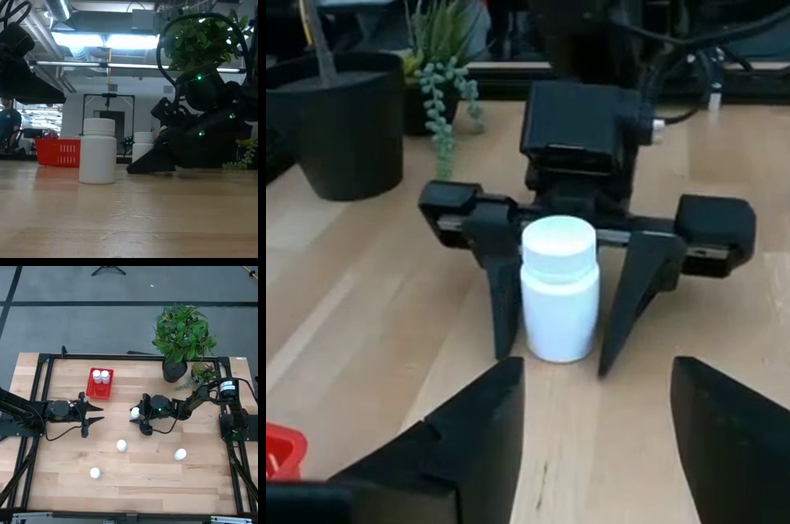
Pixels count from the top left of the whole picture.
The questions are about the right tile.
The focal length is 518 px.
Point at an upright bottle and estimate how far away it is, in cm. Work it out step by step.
Pixel: (559, 290)
Edge pixels: (559, 216), (559, 362)
Size in pixels = 362 - 216 = 146 px
True size ≈ 7.6 cm
Distance = focal length · true size / size in pixels = 518 · 7.6 / 146 = 27.0 cm
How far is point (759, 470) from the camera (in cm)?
6.9
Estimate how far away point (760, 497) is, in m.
0.069
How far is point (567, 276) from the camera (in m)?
0.244
